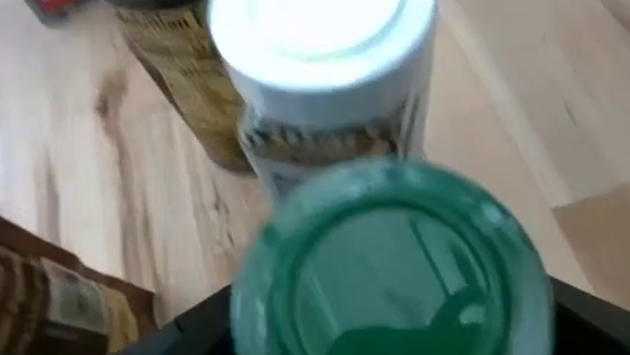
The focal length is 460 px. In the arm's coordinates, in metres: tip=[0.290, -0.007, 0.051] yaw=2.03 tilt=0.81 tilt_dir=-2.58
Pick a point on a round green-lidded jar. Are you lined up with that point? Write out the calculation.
Round green-lidded jar: at (391, 306)
Going straight down, the gripper lands at: (398, 288)
Offset right in the picture ~ 0.000 m
Offset up in the picture ~ -0.014 m
Picture right, in the arm's axes = (cos(yaw), sin(yaw)) = (cos(2.03), sin(2.03)) = (-0.443, 0.896)
Picture up, in the arm's axes = (-sin(yaw), cos(yaw)) = (-0.896, -0.443)
Move = offset right * picture right + offset up * picture up = 0.000 * (-0.443, 0.896) + (-0.014) * (-0.896, -0.443) = (0.013, 0.006) m
Goal = tip + move = (0.290, -0.007) + (0.013, 0.006) = (0.303, -0.001) m
Distance to move = sqrt(0.013**2 + 0.006**2) = 0.014 m
Lined up (within 0.02 m)? 0.014 < 0.02, so yes
